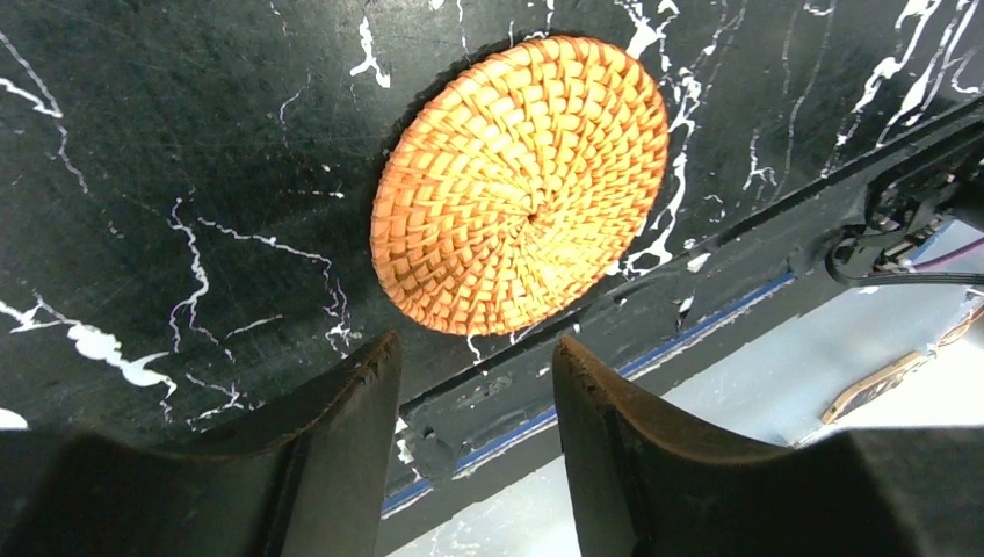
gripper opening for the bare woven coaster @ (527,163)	103 mm
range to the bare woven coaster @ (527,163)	150 mm
